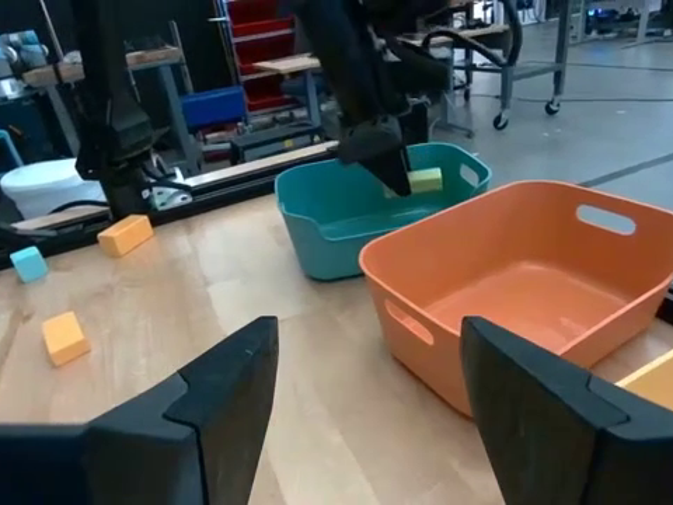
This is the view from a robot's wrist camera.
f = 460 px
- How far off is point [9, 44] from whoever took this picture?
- 2.28 m
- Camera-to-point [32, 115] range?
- 2.24 m
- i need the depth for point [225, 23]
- 3.69 m
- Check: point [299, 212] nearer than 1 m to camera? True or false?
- true
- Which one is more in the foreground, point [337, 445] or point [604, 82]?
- point [337, 445]
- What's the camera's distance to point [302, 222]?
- 0.42 m
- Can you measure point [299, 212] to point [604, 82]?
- 4.93 m
